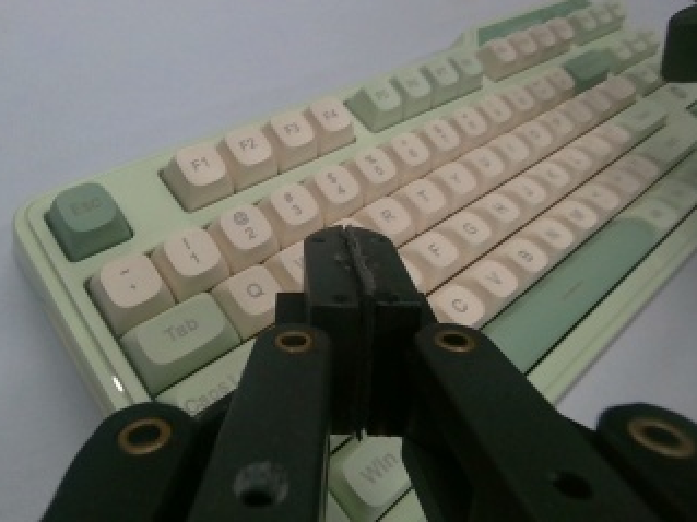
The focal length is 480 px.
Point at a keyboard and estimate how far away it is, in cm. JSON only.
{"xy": [545, 169], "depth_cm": 19.7}
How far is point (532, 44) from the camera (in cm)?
24.2
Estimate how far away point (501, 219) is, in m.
0.173
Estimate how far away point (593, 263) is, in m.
0.172
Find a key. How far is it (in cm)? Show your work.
Position in the image: (186, 256)
Endpoints: (173, 235), (208, 290)
Apparent size = sqrt((208 - 173)^2 + (290 - 235)^2) = 65 px
True size: about 1.9 cm
Depth = focal length * true size / apparent size = 480 * 1.9 / 65 = 14.0 cm
